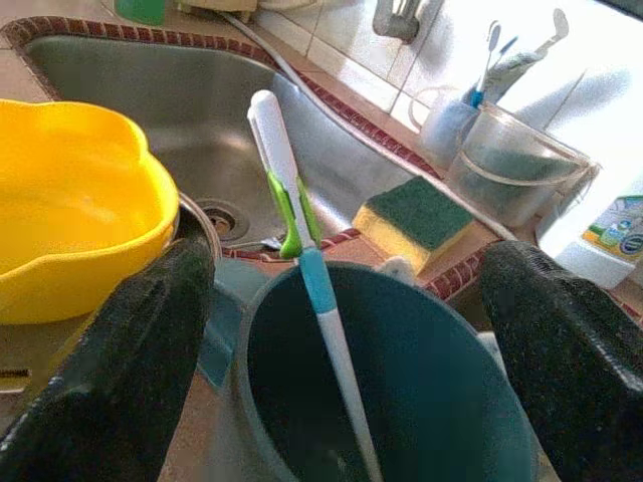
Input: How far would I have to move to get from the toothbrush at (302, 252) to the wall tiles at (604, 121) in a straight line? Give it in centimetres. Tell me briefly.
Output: It's about 43.9 cm.
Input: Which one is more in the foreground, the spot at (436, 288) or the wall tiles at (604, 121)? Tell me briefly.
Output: The closer one is the spot at (436, 288).
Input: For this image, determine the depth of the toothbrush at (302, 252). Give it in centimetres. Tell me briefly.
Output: That's 11.6 cm.
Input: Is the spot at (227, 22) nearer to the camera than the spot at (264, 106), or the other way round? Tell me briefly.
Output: The spot at (264, 106) is in front.
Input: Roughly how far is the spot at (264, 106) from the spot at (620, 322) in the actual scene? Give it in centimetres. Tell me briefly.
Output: Close to 8.7 cm.
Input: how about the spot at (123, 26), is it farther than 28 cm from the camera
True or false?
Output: true
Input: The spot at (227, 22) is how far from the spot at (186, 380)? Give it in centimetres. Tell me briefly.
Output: roughly 68.6 cm
